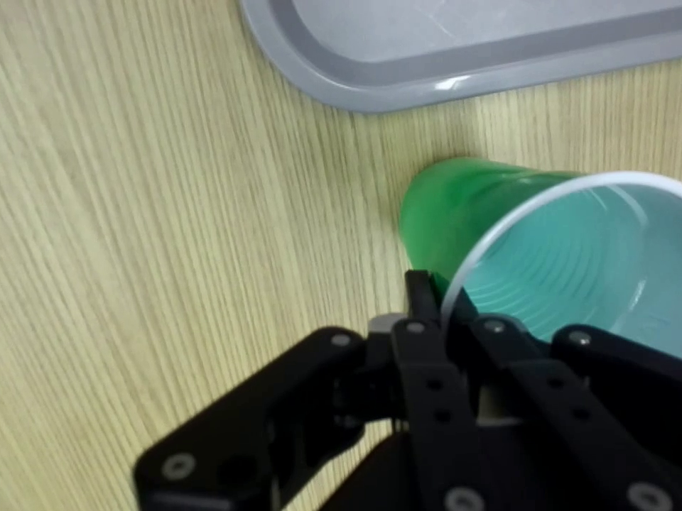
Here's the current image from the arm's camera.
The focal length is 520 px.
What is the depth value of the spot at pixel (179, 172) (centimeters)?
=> Looks like 24.5 cm.
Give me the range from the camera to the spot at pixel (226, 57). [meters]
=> Estimated at 0.227 m.
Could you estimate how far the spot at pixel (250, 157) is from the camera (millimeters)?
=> Roughly 245 mm.
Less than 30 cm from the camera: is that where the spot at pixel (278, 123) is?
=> yes
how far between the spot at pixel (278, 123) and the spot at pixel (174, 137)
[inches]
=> Somewhere around 1.9 in.
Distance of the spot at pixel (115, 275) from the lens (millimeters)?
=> It's roughly 261 mm from the lens.
